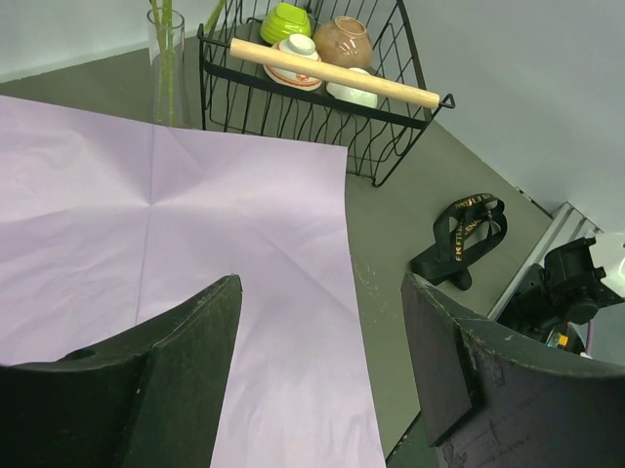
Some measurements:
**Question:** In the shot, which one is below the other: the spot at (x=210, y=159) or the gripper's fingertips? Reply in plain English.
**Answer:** In the shot, the gripper's fingertips are below the spot at (x=210, y=159).

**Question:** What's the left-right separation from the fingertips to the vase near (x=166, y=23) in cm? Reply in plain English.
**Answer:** The arm's lateral step to align the jaws with the vase near (x=166, y=23) is 15.3 centimeters left.

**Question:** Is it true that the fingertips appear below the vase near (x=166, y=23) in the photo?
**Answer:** Yes.

